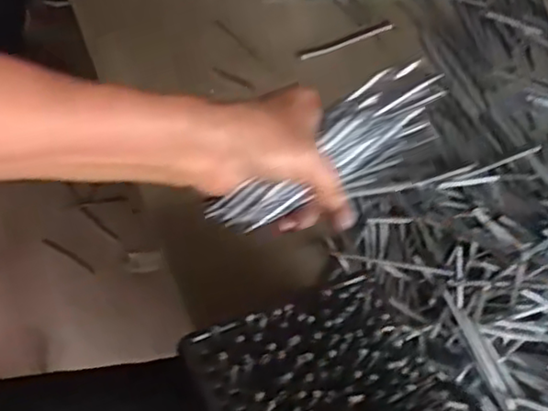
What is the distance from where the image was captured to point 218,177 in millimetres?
398

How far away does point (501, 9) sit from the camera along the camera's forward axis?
0.697m

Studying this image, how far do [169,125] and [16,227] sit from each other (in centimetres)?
81.4

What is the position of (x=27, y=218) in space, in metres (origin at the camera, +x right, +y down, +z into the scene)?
(-0.409, 0.022, 1.090)

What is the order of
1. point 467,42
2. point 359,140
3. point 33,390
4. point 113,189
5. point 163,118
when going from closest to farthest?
point 163,118 < point 359,140 < point 33,390 < point 467,42 < point 113,189

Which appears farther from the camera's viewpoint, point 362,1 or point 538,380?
point 362,1

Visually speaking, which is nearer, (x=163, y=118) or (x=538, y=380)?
(x=163, y=118)

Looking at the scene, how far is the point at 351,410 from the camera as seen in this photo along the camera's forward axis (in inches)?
15.89

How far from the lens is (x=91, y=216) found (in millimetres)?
1119

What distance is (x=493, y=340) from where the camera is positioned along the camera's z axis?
526 millimetres

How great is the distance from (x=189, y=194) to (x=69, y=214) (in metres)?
0.205

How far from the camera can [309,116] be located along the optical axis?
41.9cm

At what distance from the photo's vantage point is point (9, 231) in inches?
42.89

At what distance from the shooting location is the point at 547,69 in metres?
0.669

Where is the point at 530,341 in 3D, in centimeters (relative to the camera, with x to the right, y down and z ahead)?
(20.4, 10.9, 53.3)

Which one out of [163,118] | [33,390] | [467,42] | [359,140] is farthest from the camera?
[467,42]

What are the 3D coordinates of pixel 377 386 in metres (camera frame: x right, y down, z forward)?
(0.064, 0.111, 0.408)

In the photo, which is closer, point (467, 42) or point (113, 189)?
point (467, 42)

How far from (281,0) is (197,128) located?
36.5cm

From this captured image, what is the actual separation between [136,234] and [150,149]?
78.6 centimetres

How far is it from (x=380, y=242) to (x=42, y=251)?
2.404 feet

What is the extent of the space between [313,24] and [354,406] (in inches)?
16.25

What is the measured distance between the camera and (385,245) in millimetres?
570
